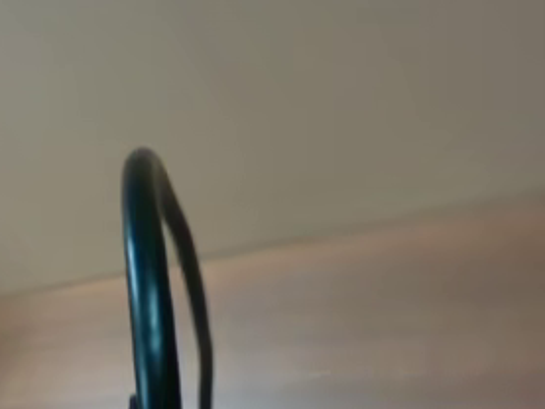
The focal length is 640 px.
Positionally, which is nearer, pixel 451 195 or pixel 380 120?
pixel 380 120

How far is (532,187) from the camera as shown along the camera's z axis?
0.67 metres

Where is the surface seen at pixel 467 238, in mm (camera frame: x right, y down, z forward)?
(187, 34, 672)

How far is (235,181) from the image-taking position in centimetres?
72.0

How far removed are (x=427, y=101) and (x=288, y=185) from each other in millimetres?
179

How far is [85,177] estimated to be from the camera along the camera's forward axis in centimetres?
74.9

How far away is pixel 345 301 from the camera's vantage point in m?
0.69

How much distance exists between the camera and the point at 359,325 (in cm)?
66.3

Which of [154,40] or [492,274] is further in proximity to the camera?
[492,274]

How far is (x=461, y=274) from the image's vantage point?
64.8cm

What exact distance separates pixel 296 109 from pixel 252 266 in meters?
0.23

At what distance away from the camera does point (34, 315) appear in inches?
37.27

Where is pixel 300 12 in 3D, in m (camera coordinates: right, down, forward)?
(0.020, -0.161, 0.549)

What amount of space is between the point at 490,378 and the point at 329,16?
13.04 inches

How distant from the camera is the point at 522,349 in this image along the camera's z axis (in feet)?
1.89

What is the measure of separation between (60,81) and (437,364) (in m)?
0.46

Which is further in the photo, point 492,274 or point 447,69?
point 492,274

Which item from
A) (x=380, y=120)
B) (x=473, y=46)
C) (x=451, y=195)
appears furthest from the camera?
(x=451, y=195)

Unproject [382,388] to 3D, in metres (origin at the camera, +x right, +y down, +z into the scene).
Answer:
(0.097, 0.168, 0.606)

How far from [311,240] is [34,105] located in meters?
0.35

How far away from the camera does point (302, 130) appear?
0.65m

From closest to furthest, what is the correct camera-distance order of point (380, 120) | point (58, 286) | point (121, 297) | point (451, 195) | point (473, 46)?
point (473, 46)
point (380, 120)
point (451, 195)
point (121, 297)
point (58, 286)

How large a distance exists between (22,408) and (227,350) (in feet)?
1.06
